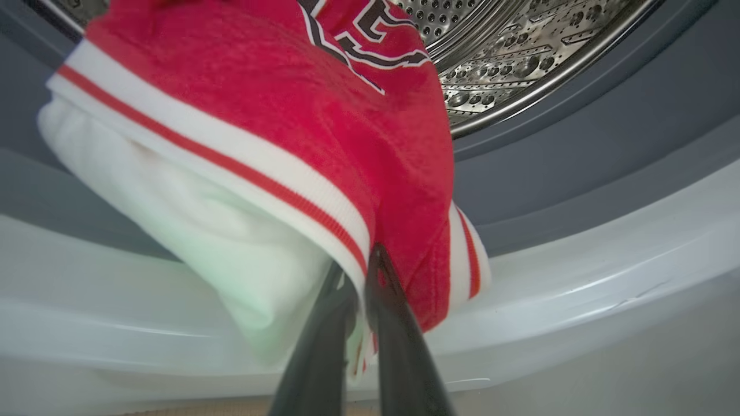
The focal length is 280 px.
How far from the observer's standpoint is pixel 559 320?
15.1 cm

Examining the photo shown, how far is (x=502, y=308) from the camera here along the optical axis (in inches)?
5.91

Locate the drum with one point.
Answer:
(520, 52)

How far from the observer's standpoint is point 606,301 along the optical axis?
0.468 ft

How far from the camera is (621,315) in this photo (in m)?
0.143

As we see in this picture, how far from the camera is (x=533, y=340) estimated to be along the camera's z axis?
0.501ft
